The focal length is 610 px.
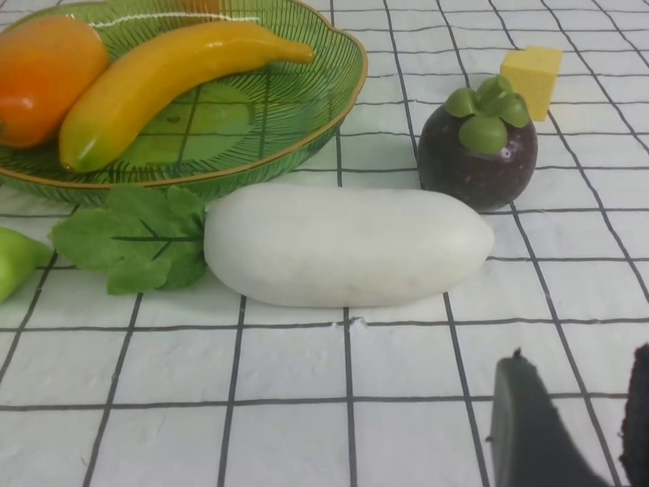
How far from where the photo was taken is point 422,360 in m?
0.26

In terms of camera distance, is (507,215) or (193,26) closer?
(507,215)

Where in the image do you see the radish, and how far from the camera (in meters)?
[347, 244], 0.261 meters

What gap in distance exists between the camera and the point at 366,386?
0.25 m

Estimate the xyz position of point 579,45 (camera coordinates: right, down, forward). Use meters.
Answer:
(0.206, -0.160, 0.496)

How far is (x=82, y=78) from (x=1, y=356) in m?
0.18

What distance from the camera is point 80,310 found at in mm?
287

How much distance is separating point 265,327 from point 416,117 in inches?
8.06

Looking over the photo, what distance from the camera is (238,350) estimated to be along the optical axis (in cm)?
26.8

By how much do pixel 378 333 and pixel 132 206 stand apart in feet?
0.42

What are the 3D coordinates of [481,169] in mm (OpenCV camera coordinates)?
(80, -38, 311)

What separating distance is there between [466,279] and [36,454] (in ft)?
0.66

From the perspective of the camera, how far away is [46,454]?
0.23 meters

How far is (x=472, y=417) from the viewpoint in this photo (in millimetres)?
241

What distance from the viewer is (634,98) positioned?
17.00 inches

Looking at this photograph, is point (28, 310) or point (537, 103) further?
point (537, 103)

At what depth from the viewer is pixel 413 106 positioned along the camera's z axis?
426 mm

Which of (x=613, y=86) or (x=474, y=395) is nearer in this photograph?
(x=474, y=395)
